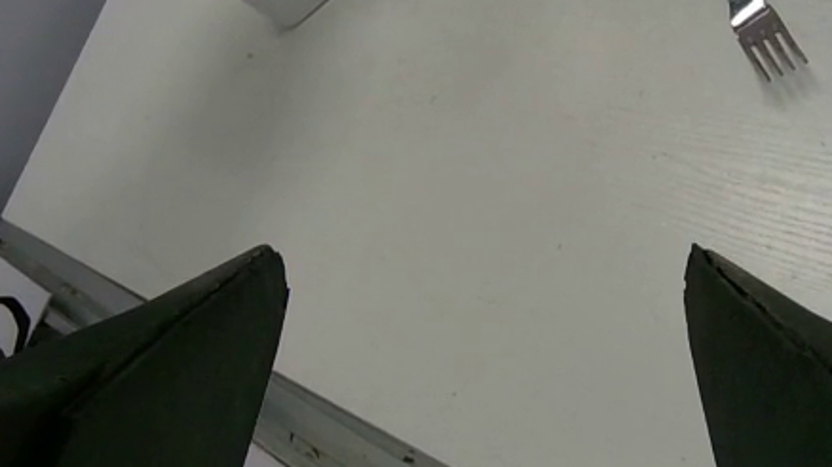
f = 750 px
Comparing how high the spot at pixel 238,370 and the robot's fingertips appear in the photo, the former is lower.
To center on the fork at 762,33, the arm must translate right.
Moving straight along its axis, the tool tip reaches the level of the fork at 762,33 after 0.236 metres.
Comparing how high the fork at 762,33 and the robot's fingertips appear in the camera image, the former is higher.
